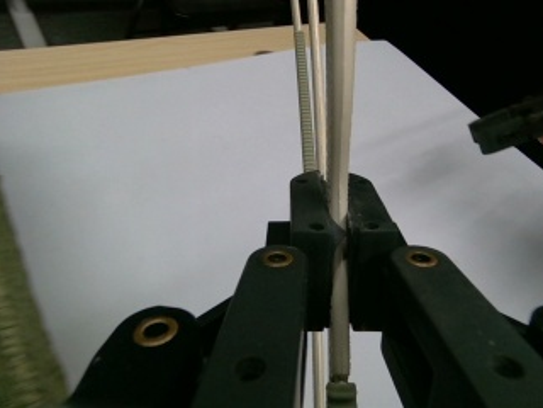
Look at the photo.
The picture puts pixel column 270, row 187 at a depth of 15.1 inches.
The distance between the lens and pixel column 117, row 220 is 12.8 inches.
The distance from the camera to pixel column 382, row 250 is 3.2 inches.
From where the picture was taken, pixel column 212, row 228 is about 13.4 inches away.
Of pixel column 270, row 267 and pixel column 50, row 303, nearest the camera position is pixel column 270, row 267.
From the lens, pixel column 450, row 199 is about 17.2 inches away.
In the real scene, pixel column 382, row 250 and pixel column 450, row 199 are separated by 15.9 inches, point to point.
